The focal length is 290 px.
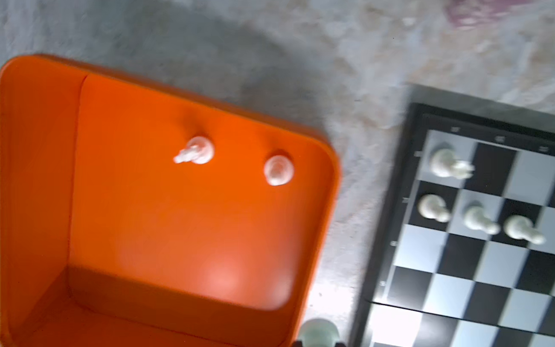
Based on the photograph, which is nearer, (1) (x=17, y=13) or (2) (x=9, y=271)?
(2) (x=9, y=271)

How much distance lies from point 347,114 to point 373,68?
0.03m

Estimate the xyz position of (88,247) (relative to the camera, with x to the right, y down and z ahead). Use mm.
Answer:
(-146, 55, 245)

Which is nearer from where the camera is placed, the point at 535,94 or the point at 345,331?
the point at 535,94

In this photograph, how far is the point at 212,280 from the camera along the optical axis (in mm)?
238

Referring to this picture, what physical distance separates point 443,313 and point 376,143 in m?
0.14

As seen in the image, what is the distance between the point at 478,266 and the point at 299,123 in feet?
0.55

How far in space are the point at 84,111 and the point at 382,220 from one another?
0.23 meters

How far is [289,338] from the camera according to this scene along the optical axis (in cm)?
22.4

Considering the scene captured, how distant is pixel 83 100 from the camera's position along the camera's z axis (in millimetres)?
223

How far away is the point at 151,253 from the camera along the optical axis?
0.787 ft

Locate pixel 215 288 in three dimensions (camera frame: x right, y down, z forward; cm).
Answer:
(-4.9, 8.8, 23.9)

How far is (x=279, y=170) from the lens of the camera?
203 mm

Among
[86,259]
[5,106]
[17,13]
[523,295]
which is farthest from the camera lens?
[86,259]

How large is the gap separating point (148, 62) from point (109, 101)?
37 millimetres

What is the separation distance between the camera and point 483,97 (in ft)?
0.62

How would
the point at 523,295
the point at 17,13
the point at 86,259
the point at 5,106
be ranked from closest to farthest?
the point at 5,106 → the point at 523,295 → the point at 17,13 → the point at 86,259

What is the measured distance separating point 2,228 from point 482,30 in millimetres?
318

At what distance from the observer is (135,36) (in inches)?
8.40

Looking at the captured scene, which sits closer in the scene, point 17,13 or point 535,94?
point 535,94

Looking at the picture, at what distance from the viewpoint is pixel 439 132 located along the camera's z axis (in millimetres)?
183

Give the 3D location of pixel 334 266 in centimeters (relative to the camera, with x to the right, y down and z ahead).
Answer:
(4.8, 7.2, 22.7)

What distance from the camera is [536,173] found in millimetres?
179
